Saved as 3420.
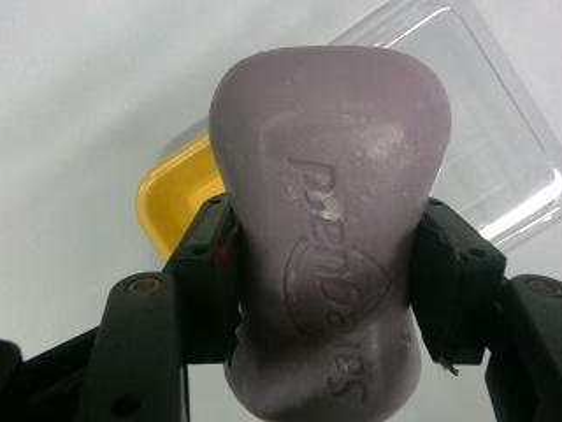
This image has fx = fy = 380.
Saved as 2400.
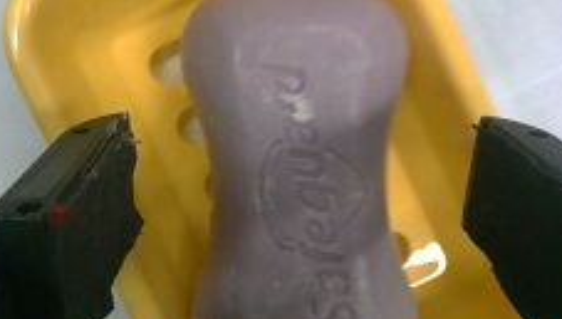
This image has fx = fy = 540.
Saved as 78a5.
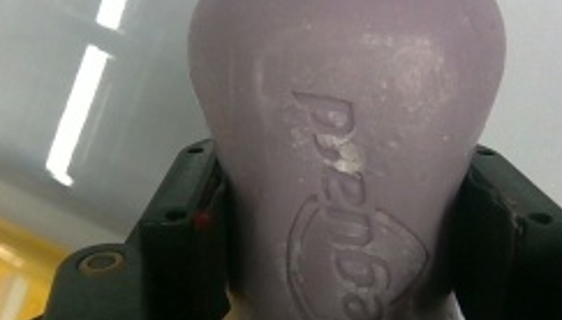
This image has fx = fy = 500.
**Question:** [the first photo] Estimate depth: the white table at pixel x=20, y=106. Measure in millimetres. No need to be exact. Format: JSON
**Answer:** {"result_mm": 219}

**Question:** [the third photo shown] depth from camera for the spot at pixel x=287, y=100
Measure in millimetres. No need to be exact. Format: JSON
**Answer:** {"result_mm": 72}

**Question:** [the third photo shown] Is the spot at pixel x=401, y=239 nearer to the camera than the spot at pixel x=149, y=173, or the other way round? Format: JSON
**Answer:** {"result": "spot at pixel x=401, y=239"}

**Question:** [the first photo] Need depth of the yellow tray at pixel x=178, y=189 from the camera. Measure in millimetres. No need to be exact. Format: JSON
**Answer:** {"result_mm": 197}

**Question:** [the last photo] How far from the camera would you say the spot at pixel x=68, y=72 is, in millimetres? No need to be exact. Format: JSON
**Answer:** {"result_mm": 159}

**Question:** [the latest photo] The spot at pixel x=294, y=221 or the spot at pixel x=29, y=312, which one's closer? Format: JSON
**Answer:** {"result": "spot at pixel x=294, y=221"}

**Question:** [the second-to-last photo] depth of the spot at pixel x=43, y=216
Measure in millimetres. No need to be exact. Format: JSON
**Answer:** {"result_mm": 65}

